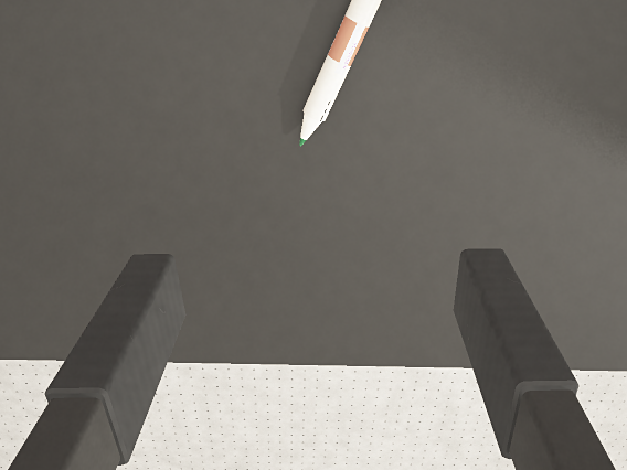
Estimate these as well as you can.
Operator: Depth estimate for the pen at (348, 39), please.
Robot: The camera is 0.195 m from the pen at (348, 39).
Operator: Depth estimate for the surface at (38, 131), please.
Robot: The camera is 0.231 m from the surface at (38, 131).
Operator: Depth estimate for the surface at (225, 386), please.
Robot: The camera is 1.449 m from the surface at (225, 386).
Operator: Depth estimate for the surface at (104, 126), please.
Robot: The camera is 0.229 m from the surface at (104, 126).
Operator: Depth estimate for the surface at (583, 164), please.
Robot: The camera is 0.234 m from the surface at (583, 164).
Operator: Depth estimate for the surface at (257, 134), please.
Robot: The camera is 0.229 m from the surface at (257, 134).
